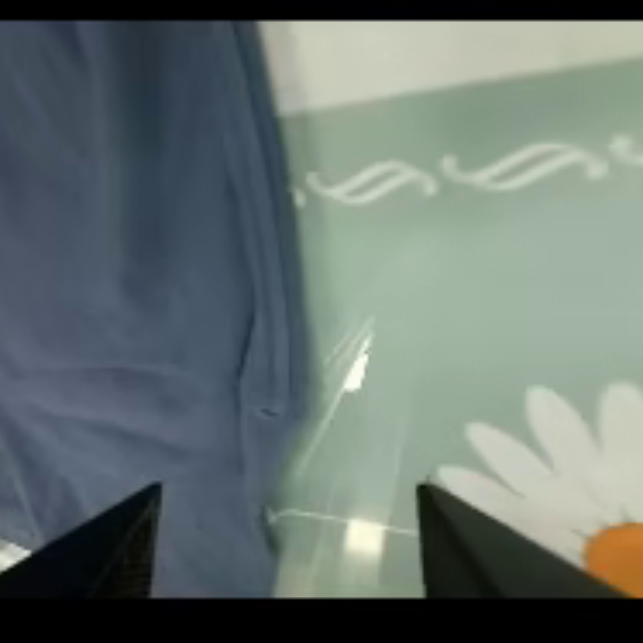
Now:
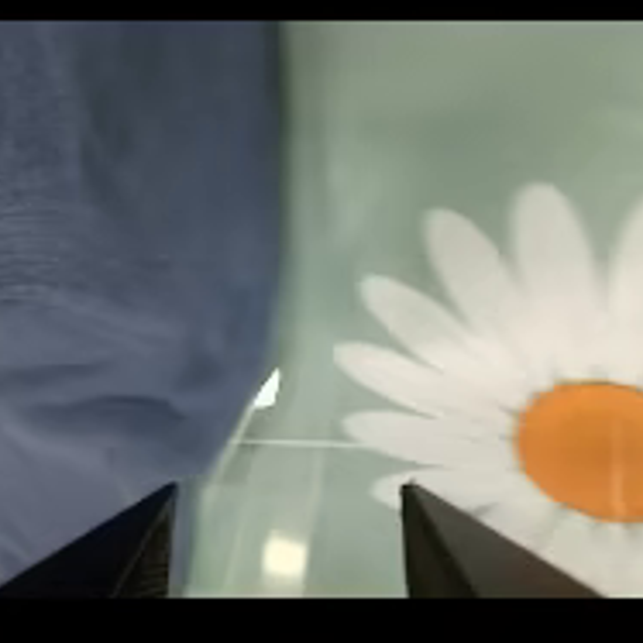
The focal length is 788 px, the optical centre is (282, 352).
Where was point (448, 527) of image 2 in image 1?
on the gripper
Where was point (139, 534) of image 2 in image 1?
on the gripper
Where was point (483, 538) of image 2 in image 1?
on the gripper
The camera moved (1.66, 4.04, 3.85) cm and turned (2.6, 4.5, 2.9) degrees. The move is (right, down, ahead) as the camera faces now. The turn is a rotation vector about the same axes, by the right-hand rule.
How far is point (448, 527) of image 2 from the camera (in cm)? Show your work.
Match in image 1: it moves with the camera, so can't triangulate
Depth by eye ≈ 16.5 cm
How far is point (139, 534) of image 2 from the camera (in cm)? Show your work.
Match in image 1: it moves with the camera, so can't triangulate
Depth by eye ≈ 16.0 cm
